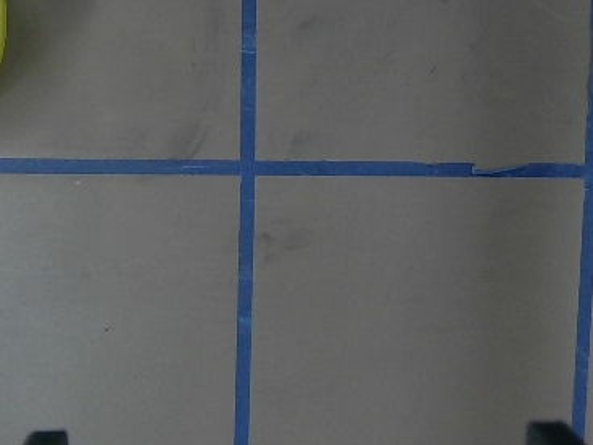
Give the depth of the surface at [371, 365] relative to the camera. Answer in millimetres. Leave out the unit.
521
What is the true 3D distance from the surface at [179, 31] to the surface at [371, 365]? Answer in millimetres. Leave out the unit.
258
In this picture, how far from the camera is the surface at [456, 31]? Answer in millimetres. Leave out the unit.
495
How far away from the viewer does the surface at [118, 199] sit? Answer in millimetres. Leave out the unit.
481
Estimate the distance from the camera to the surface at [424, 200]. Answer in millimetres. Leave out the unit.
509
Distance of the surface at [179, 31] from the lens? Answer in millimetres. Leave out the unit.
470
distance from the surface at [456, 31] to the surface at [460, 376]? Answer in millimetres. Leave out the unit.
235
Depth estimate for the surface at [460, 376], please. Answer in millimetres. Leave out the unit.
531
